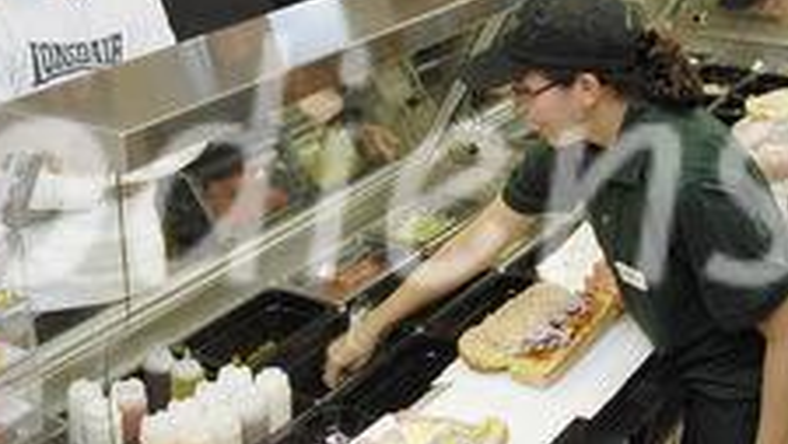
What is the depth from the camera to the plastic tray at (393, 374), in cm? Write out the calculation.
Edge pixels: (344, 419), (447, 342)
Physical size across the line of sight ≈ 25.5 cm
Size in pixels = √((447 − 344)² + (419 − 342)²) = 129 px
Focal length ≈ 1260 px
Distance from the camera = focal length × physical size / size in pixels = 1260 × 25.5 / 129 = 249.1 cm
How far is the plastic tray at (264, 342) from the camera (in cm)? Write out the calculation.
Edge pixels: (191, 334), (323, 394)
Physical size across the line of sight ≈ 28.9 cm
Size in pixels = √((323 − 191)² + (394 − 334)²) = 145 px
Distance from the camera = focal length × physical size / size in pixels = 1260 × 28.9 / 145 = 251.1 cm
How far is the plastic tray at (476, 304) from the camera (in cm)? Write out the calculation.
Edge pixels: (430, 337), (528, 271)
Physical size across the line of sight ≈ 26.1 cm
Size in pixels = √((528 − 430)² + (337 − 271)²) = 118 px
Distance from the camera = focal length × physical size / size in pixels = 1260 × 26.1 / 118 = 278.7 cm
